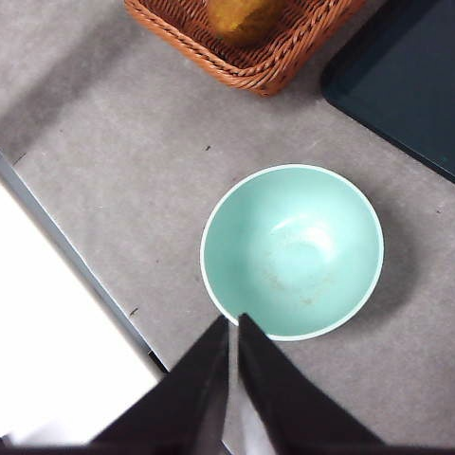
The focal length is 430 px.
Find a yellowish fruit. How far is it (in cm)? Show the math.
Position in the image: (244, 16)
Edge pixels: (209, 23), (276, 23)
Span in the image = 276 - 209 = 67 px
Actual span ≈ 6.0 cm
Distance = focal length * actual span / span in the image = 430 * 6.0 / 67 = 38.5 cm
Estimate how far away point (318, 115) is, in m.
0.37
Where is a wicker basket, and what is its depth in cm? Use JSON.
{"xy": [251, 57], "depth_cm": 39.8}
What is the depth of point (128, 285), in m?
0.36
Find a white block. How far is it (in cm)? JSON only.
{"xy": [5, 313], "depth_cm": 38.7}
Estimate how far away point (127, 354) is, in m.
0.34
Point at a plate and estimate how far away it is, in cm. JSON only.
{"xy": [451, 95], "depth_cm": 33.4}
